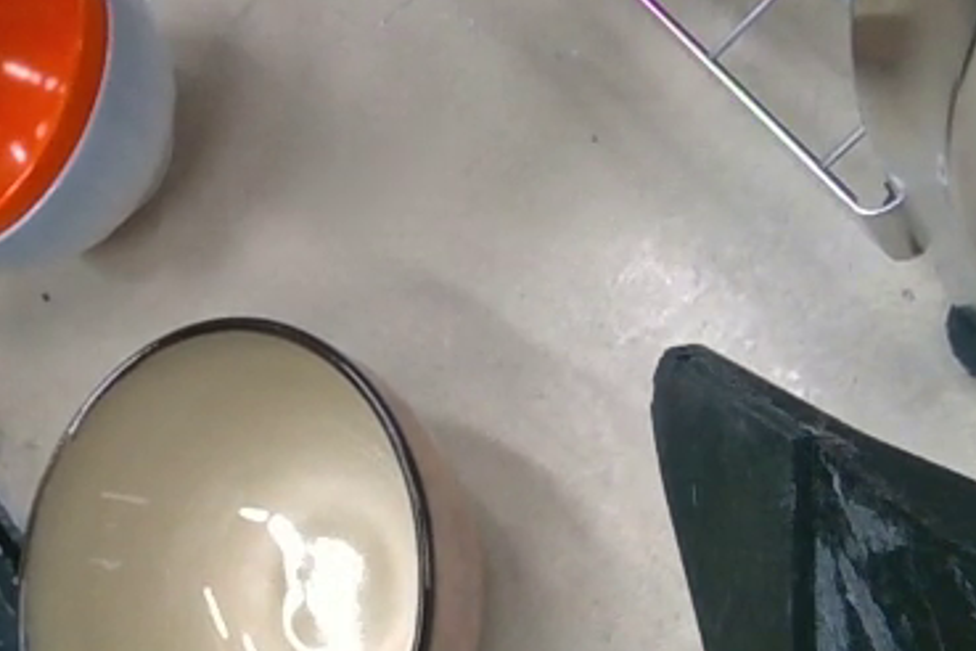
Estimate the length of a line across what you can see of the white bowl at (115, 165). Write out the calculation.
True size ≈ 9.4 cm
Opposite edges: (25, 265), (145, 2)
Size in pixels = √((145 − 25)² + (265 − 2)²) = 289 px
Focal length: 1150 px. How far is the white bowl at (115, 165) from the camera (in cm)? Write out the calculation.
Depth = focal length × true size ÷ size in pixels = 1150 × 9.4 ÷ 289 = 37.4 cm
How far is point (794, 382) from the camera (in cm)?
27.2
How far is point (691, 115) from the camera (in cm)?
30.6
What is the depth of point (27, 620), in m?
0.30
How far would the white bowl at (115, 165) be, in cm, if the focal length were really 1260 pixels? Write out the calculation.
Depth = focal length × true size ÷ size in pixels = 1260 × 9.4 ÷ 289 = 41.0 cm
